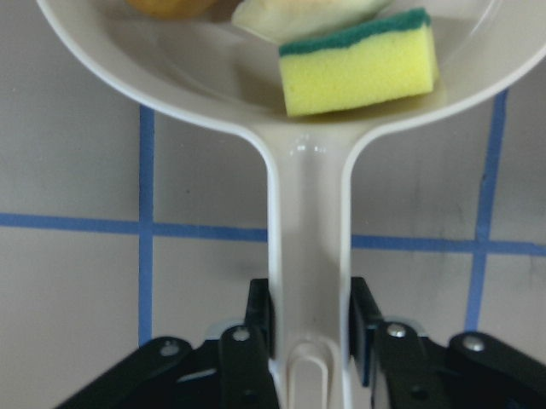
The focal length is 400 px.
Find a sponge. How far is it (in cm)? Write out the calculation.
Pixel: (374, 61)
Endpoints: (350, 27), (366, 104)
Size in pixels = sqrt((366 - 350)**2 + (104 - 27)**2) = 79 px
Real size ~ 3.0 cm
Distance = focal length * real size / size in pixels = 400 * 3.0 / 79 = 15.2 cm
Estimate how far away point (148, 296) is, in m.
0.291
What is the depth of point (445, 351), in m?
0.108
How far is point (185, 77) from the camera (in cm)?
18.5
